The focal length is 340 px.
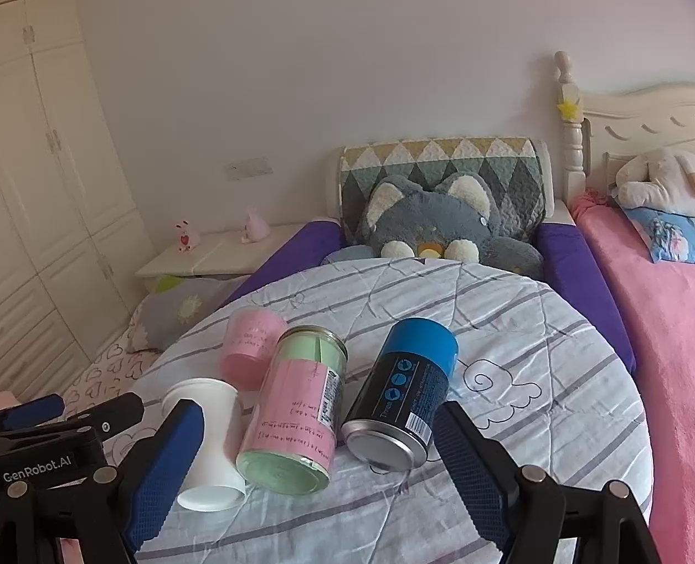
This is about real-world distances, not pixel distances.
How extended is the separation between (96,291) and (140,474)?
82.05 inches

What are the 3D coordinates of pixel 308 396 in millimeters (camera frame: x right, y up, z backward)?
(-27, -82, -235)

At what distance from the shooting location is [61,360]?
4.417 feet

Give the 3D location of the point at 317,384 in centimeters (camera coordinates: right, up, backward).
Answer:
(-2.2, -7.7, -24.8)

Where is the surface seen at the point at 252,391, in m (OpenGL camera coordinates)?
(-0.098, -0.112, -0.330)

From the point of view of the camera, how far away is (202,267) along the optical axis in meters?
1.37

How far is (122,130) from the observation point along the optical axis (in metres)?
1.60

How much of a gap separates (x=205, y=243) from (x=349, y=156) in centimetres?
90.7

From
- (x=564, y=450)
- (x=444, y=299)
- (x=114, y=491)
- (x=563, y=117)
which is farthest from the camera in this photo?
(x=563, y=117)

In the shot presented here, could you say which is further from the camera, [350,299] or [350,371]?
[350,299]

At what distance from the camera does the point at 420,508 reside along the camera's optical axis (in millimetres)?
194

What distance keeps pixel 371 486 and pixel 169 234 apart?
2061 mm

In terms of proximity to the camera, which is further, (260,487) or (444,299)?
(444,299)

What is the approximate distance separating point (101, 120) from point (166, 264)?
1129 mm

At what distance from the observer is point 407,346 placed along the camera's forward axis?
0.848 ft

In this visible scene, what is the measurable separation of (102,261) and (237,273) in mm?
1092

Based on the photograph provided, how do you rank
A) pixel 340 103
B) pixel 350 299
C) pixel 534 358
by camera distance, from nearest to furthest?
pixel 534 358
pixel 350 299
pixel 340 103

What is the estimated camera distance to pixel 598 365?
0.26 m

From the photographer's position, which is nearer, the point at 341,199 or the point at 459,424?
the point at 459,424

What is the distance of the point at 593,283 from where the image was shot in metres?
0.60

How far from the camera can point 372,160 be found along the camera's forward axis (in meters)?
1.11

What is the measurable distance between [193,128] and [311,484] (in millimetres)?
1718

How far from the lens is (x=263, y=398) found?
0.24 m
